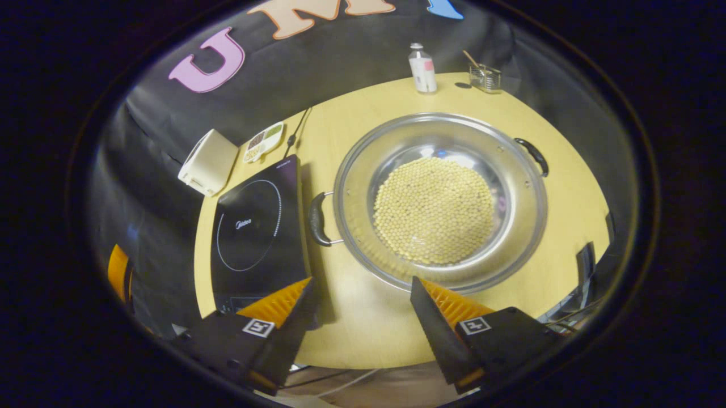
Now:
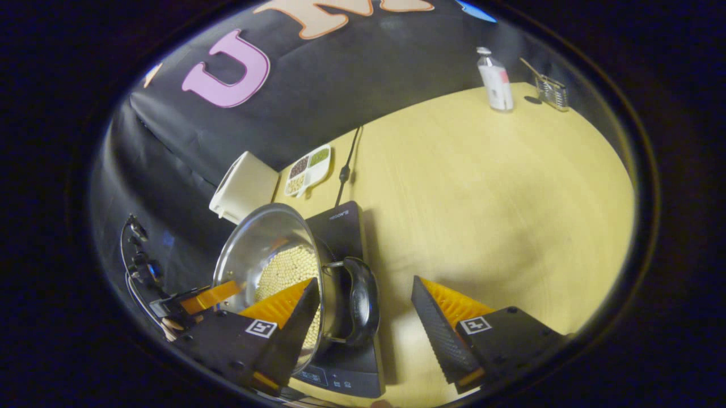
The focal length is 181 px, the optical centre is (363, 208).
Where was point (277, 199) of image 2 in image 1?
[236, 167]
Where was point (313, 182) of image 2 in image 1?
[267, 149]
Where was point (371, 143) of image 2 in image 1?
[315, 119]
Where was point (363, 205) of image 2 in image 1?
[302, 160]
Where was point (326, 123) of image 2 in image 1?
[282, 104]
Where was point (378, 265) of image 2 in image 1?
[311, 200]
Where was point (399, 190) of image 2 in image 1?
[331, 149]
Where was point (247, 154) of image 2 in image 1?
[213, 131]
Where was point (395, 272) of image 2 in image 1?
[323, 203]
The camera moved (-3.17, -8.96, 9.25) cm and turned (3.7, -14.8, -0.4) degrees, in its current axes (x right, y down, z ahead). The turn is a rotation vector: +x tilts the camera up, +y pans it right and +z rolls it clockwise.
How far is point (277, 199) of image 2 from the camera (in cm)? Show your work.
Same point in image 1: (236, 167)
Lens distortion: too large to triangulate
Depth: about 50.8 cm
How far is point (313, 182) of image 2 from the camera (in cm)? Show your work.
Same point in image 1: (267, 149)
Lens distortion: too large to triangulate
Depth: about 42.0 cm
